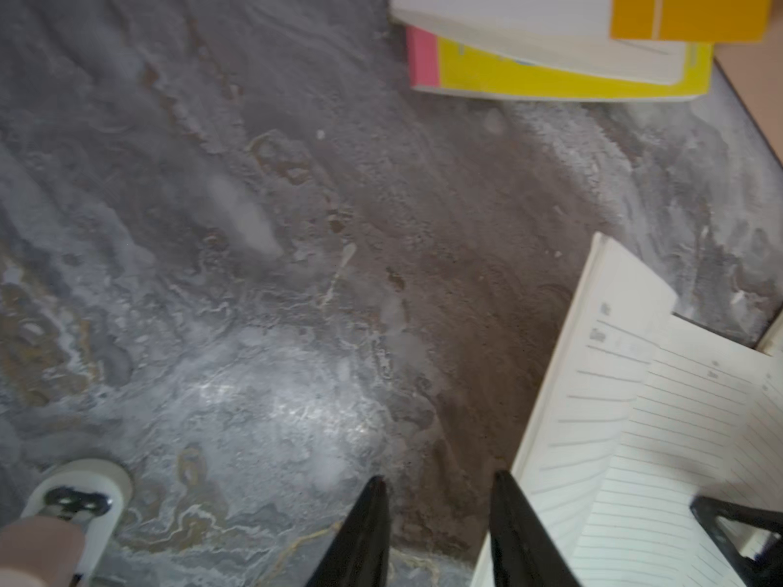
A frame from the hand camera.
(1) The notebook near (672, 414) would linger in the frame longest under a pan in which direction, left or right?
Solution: right
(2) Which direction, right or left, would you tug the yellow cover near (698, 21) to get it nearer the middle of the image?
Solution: left
